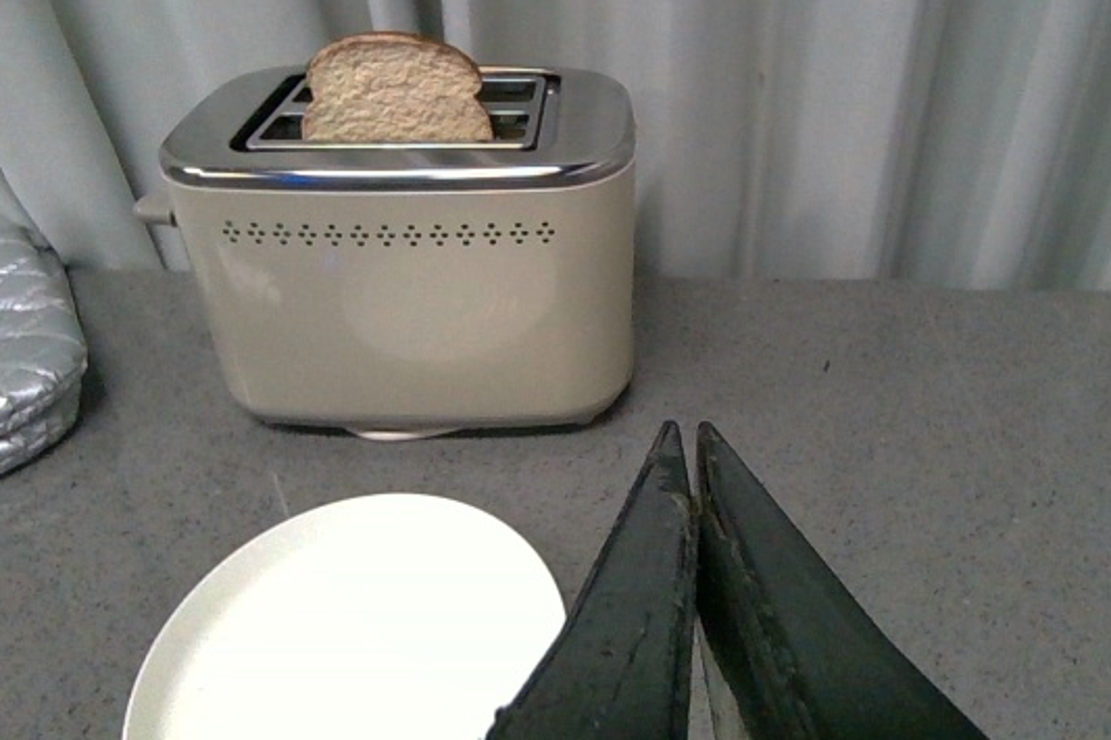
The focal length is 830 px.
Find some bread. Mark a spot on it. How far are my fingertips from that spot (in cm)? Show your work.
Where the fingertips would meet: at (662, 444), depth ~ 10.0 cm
Bread: at (384, 86), depth ~ 43.9 cm
Ahead = object depth - fingertip depth = 43.9 - 10.0 = 33.9 cm
Right of the fingertips ~ -12.1 cm
Down from the fingertips ~ -11.3 cm
Straight-line distance = sqrt(ahead**2 + right**2 + down**2) = sqrt(33.9**2 + (-12.1)**2 + (-11.3)**2) = 37.7 cm
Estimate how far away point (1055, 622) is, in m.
0.391
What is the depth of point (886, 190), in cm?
61.7
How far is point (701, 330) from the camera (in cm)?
59.9
